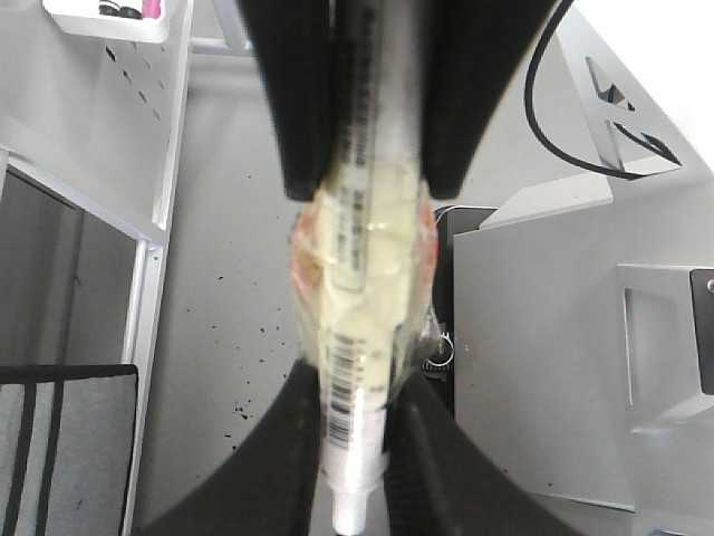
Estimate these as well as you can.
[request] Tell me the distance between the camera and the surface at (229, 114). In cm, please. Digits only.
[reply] 113.1
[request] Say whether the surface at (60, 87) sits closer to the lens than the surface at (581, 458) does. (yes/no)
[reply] yes
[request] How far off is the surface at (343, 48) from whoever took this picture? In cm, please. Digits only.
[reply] 7.4
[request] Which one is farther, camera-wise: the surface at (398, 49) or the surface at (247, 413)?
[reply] surface at (247, 413)
